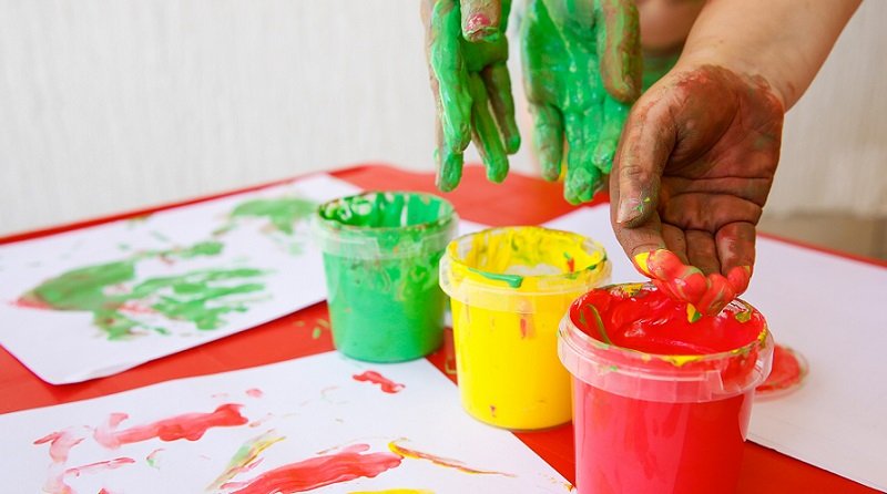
The paint jar rim located at x=662, y=368 sits 417 millimeters from the camera.
Seen from the camera, the green finger paint container located at x=385, y=271 lies at a depth of 542 millimeters.
Measured end to end, the green finger paint container located at x=385, y=271 is approximately 73 millimeters.
Measured along its longest side, the yellow finger paint container located at x=516, y=319 is about 80 millimeters.
